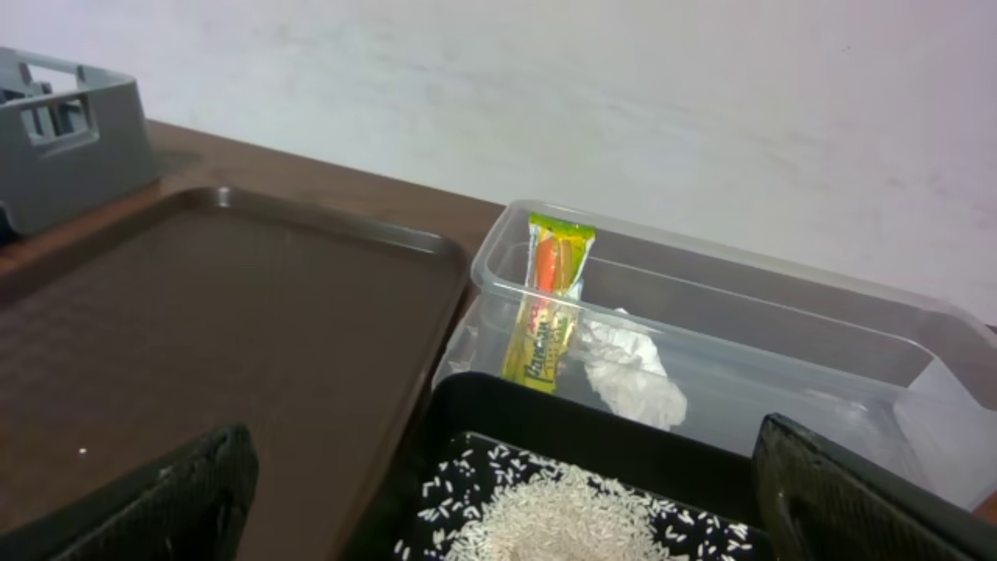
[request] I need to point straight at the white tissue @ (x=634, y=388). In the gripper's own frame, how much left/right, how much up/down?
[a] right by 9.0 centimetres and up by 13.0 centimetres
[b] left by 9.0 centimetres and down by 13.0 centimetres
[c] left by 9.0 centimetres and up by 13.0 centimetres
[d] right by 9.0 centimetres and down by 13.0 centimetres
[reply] [d] right by 9.0 centimetres and down by 13.0 centimetres
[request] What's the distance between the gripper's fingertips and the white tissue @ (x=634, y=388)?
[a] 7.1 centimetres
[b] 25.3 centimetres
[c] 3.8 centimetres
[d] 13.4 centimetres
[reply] [b] 25.3 centimetres
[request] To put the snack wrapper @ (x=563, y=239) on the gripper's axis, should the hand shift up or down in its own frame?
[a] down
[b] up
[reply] [a] down
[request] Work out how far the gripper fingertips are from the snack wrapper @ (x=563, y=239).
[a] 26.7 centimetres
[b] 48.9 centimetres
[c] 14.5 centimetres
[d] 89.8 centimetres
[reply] [a] 26.7 centimetres
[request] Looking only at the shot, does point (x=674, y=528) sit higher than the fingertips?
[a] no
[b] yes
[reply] [a] no
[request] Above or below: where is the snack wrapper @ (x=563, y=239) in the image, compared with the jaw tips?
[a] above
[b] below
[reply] [a] above
